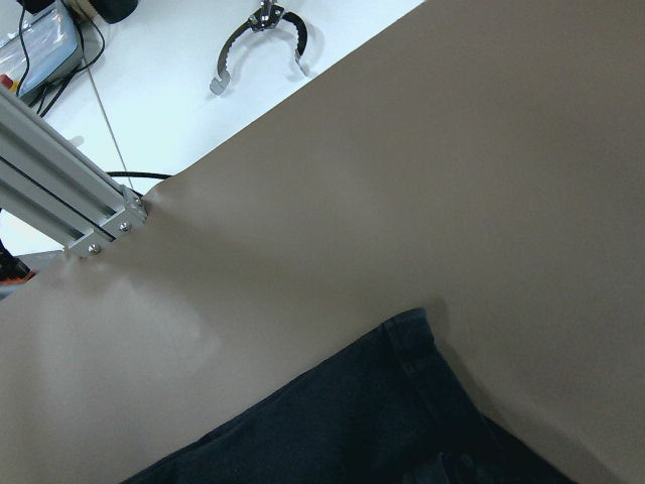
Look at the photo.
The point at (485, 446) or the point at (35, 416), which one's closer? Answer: the point at (485, 446)
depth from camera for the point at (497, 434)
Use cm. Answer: ~24.2 centimeters
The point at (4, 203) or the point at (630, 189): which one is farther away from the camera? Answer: the point at (4, 203)
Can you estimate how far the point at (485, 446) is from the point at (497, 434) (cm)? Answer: ~0.9 centimeters
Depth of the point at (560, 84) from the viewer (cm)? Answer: ~33.1 centimeters
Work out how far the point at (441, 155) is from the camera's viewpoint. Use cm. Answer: ~34.0 centimeters
